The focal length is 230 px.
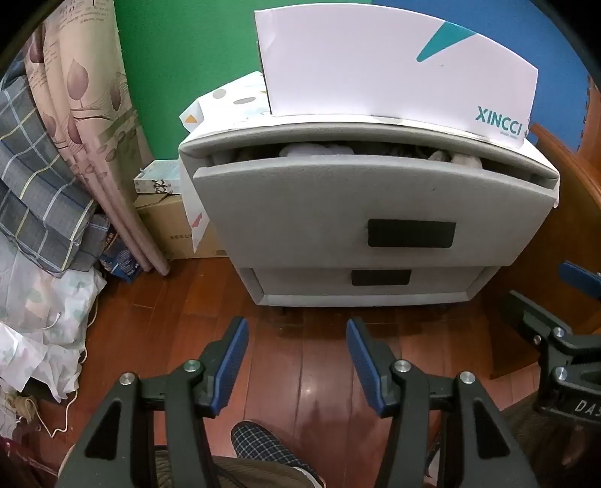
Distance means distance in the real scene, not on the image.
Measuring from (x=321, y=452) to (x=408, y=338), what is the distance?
0.34 m

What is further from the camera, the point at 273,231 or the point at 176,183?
the point at 176,183

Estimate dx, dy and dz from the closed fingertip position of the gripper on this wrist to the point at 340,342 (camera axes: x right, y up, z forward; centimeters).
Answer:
(10.5, -16.8, 39.1)

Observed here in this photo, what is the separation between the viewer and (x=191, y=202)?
0.29m

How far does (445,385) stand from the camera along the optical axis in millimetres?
65

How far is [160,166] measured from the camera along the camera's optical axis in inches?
23.11

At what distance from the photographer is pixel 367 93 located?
0.17 metres

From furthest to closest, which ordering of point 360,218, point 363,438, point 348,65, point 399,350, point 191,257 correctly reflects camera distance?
1. point 191,257
2. point 399,350
3. point 363,438
4. point 360,218
5. point 348,65

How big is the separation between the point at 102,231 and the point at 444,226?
80.3 centimetres

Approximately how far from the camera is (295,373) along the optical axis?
1.602 ft

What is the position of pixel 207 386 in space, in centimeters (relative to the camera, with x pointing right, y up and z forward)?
(-3.1, -4.5, 6.8)

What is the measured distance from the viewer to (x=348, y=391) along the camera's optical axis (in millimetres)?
450

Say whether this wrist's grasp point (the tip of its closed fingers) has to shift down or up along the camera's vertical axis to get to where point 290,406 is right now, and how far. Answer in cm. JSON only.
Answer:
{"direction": "down", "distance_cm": 29.7}

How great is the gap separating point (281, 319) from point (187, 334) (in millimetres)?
269

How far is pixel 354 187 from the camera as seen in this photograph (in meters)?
0.20

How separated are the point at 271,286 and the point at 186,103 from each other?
561 mm

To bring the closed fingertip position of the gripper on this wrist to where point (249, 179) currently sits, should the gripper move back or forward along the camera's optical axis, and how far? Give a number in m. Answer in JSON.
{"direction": "forward", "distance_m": 0.069}

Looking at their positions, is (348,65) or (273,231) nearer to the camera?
(348,65)

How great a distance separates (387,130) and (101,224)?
0.73 meters

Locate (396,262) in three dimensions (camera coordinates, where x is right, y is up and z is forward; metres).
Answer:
(0.132, -0.006, 0.286)

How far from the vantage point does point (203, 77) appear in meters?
0.44

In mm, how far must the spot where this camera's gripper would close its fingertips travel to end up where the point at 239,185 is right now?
138

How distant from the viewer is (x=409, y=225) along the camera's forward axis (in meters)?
0.22

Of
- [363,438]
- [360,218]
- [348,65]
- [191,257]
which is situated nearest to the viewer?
[348,65]

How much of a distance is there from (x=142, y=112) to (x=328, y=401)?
0.93m

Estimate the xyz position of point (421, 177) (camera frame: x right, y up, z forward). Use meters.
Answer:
(0.113, 0.074, 0.179)
